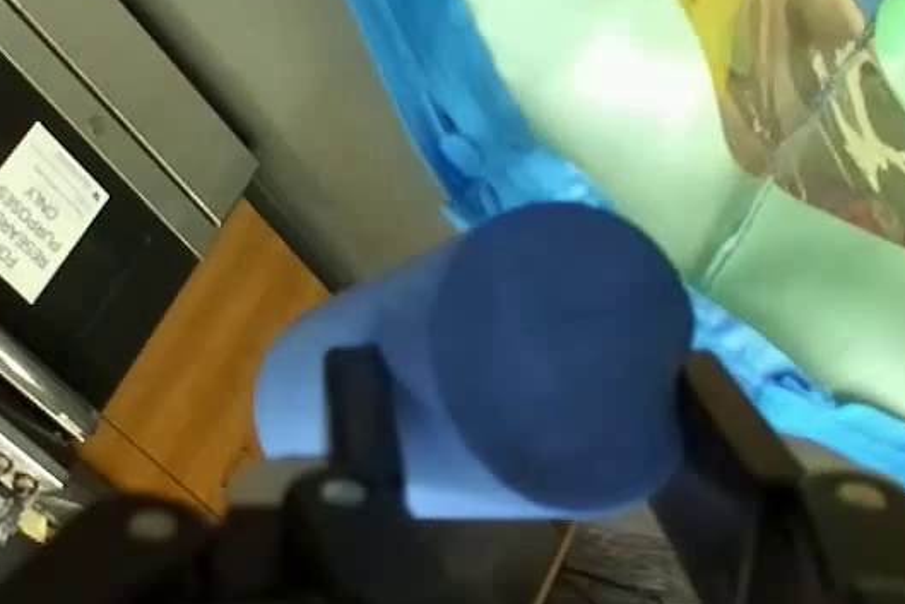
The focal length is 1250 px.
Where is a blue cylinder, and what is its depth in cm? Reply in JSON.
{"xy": [526, 327], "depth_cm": 15.3}
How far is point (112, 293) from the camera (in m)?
2.596
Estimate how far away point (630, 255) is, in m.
0.158
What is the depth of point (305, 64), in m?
2.454
